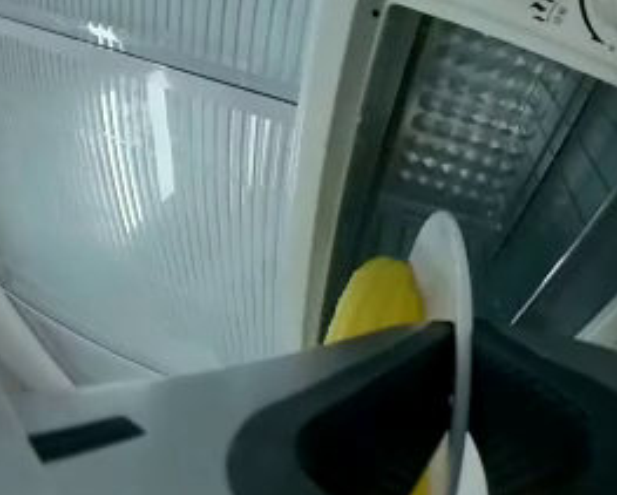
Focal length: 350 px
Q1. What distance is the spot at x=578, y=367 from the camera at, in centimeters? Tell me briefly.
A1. The range from the camera to the spot at x=578, y=367 is 6.3 cm.

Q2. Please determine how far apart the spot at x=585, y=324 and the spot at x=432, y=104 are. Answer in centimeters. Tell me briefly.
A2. The distance from the spot at x=585, y=324 to the spot at x=432, y=104 is 28.7 cm.

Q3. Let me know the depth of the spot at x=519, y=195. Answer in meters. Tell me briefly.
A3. In camera coordinates, the spot at x=519, y=195 has a depth of 0.410 m.

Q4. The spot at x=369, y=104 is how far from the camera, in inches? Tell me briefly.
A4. The distance between the lens and the spot at x=369, y=104 is 6.2 in.

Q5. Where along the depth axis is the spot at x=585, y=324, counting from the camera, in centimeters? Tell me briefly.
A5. The depth of the spot at x=585, y=324 is 25.0 cm.

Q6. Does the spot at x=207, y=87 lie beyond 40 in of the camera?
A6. nope

